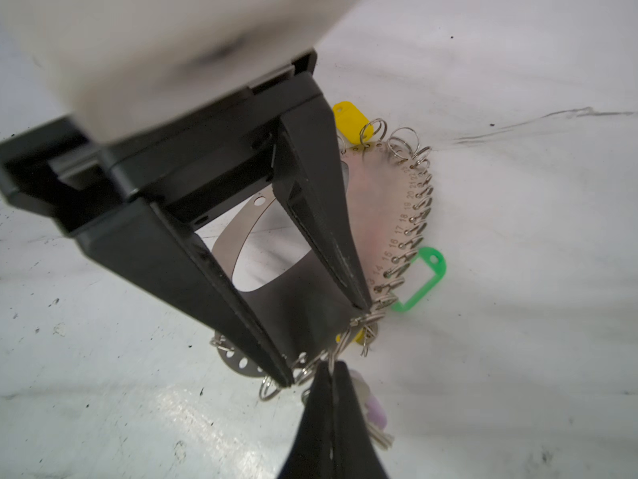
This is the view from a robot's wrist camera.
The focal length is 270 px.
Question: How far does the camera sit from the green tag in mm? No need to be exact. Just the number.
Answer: 173

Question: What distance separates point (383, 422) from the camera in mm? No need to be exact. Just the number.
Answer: 156

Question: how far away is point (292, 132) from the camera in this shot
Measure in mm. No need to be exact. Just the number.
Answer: 91

